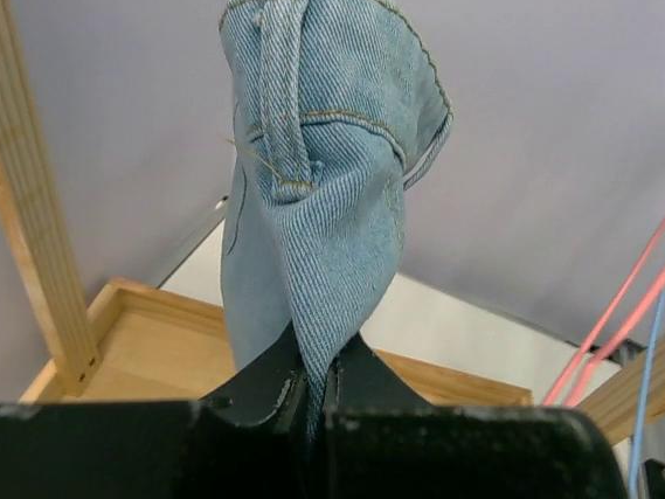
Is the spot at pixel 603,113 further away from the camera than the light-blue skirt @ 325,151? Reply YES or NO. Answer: YES.
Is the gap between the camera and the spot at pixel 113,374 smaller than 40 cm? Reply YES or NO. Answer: NO.
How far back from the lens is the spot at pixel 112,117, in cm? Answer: 46.7 cm.
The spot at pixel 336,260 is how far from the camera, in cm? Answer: 11.1 cm.
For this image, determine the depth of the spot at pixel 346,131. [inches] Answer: 4.7 in.
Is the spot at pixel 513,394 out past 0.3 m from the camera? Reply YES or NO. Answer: YES.
